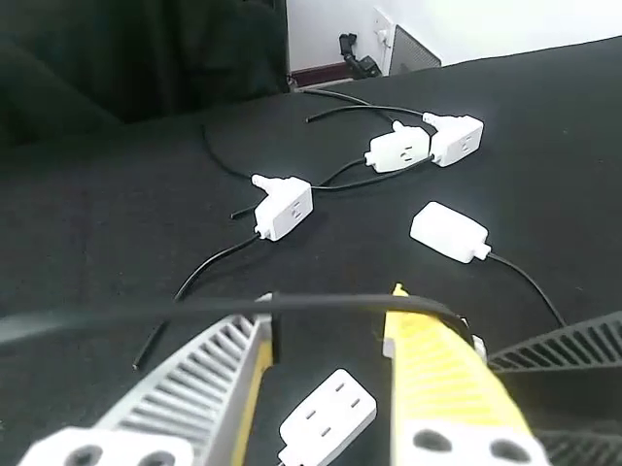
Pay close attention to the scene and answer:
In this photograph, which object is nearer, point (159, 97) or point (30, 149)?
point (30, 149)

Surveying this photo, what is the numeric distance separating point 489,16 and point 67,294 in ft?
2.755

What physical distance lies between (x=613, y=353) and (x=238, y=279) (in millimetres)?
231

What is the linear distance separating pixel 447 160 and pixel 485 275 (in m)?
0.116

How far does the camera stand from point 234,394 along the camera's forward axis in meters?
0.091

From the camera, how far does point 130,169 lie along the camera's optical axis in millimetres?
396

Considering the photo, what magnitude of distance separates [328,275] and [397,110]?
0.208 m

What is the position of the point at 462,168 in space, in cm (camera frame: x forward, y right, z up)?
(38.2, 14.0, 5.2)

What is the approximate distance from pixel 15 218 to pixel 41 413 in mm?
174

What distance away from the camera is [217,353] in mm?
98

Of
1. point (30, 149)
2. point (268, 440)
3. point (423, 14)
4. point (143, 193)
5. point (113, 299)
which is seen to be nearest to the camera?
point (268, 440)

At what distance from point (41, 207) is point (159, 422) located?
0.349 meters

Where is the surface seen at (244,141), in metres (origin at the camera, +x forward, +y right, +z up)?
(0.417, -0.053, 0.083)

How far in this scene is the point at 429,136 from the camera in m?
0.409

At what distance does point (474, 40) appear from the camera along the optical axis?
0.864m

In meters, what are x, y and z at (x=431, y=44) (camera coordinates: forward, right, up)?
(0.975, 0.290, 0.406)

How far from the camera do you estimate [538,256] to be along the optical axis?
1.047ft

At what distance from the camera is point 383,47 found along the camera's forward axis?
1.137 metres

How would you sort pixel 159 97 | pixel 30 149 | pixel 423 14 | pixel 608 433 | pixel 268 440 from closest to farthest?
1. pixel 608 433
2. pixel 268 440
3. pixel 30 149
4. pixel 159 97
5. pixel 423 14

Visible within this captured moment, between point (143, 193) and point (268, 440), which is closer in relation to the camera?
point (268, 440)

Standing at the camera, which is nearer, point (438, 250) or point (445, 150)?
point (438, 250)

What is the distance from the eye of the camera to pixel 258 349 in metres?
0.108

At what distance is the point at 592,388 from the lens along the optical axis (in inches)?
4.86
